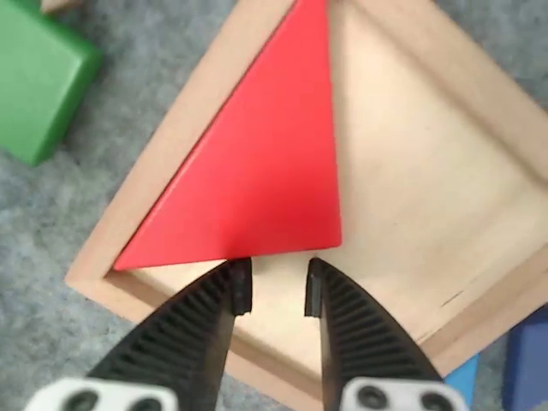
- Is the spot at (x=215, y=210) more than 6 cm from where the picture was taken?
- yes
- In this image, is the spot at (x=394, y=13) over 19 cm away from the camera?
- no
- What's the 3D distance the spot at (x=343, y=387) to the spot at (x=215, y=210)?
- around 6.8 cm
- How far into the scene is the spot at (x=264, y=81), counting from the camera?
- around 10.8 cm
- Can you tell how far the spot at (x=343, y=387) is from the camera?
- around 7.8 cm
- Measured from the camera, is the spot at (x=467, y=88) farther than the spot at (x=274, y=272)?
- no
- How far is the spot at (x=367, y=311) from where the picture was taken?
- around 10.2 cm
